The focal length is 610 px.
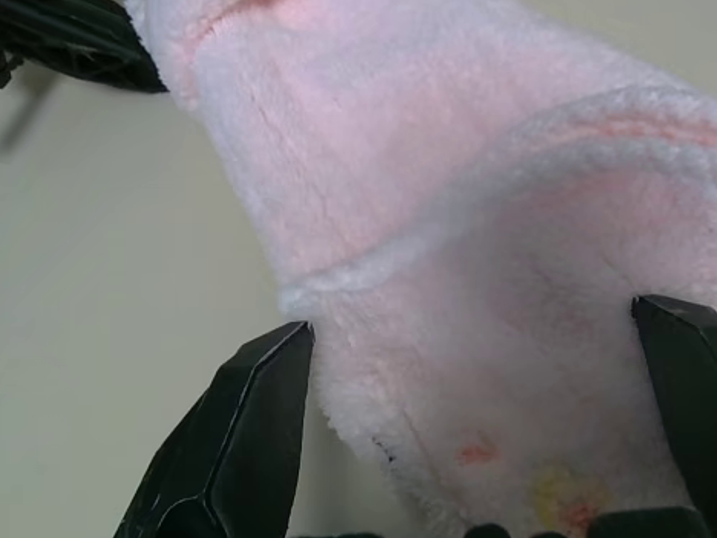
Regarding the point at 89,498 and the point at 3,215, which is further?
the point at 3,215

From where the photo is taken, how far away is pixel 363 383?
136 millimetres

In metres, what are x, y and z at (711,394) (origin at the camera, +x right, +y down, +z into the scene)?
(0.054, 0.019, 0.087)

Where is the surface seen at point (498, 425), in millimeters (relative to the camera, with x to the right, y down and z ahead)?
(31, 34, 128)

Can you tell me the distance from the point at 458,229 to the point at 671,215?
47 millimetres

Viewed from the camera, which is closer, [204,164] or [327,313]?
[327,313]

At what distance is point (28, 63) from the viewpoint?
252mm

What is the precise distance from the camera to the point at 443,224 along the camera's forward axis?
0.484 ft

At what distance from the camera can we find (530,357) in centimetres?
13.2

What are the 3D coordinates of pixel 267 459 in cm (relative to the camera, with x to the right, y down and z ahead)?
(-1.4, 3.0, 9.6)

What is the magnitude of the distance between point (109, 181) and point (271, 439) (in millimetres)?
138

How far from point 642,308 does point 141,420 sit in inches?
4.87

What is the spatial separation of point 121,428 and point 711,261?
146 mm

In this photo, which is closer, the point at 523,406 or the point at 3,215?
the point at 523,406

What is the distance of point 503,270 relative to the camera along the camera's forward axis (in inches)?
5.49

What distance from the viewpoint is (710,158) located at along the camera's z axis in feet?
0.382

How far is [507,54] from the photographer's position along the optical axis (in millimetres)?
161

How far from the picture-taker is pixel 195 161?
199mm

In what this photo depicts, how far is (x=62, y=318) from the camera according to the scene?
0.182 metres

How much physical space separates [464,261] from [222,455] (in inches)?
3.16
